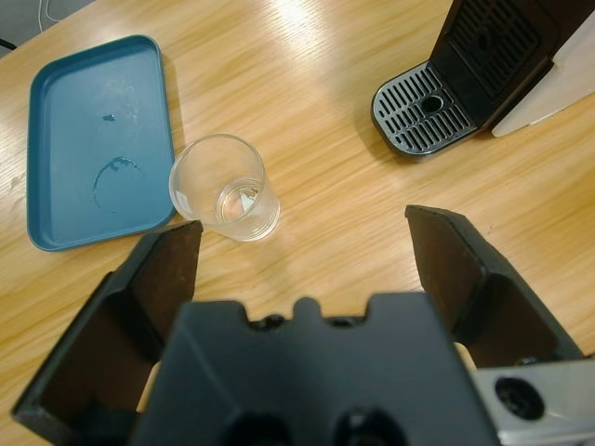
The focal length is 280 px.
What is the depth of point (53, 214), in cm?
30.0
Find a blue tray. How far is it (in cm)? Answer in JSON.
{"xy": [99, 158], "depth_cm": 30.6}
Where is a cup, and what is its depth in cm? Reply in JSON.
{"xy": [219, 185], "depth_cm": 28.4}
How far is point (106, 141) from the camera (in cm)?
30.9
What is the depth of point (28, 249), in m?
0.296
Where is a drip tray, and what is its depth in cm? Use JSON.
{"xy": [418, 115], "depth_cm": 25.7}
